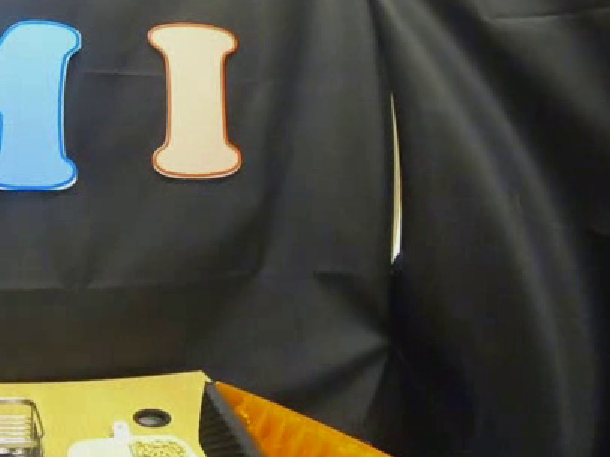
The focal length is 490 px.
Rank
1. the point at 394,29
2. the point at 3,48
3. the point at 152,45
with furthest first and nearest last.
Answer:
the point at 394,29
the point at 152,45
the point at 3,48

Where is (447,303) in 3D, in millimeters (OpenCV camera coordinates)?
(266, 145, 830)

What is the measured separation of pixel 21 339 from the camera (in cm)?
59.9

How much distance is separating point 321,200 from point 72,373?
534 millimetres

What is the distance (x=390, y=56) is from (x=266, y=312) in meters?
0.581

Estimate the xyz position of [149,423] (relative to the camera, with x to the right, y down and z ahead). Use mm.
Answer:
(-180, 296, 572)

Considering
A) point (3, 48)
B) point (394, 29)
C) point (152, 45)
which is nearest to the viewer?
point (3, 48)

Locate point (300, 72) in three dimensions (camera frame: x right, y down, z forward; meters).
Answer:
(0.009, -0.314, 0.850)

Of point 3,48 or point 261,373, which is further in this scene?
point 261,373

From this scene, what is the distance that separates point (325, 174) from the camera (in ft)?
2.856

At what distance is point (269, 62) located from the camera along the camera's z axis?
31.99 inches

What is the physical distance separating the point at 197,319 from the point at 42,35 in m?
0.567

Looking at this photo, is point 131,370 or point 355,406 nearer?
point 131,370

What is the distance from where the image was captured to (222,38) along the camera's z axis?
750 millimetres

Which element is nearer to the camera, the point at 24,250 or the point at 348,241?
the point at 24,250

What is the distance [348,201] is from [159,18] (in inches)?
19.02

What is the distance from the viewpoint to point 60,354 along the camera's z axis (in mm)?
639

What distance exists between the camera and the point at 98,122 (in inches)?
25.04

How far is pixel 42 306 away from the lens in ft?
2.014

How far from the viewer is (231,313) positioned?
813mm

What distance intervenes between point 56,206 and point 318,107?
19.76 inches

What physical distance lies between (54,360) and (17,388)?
3.07 inches

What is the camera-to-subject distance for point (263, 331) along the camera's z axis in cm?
85.2
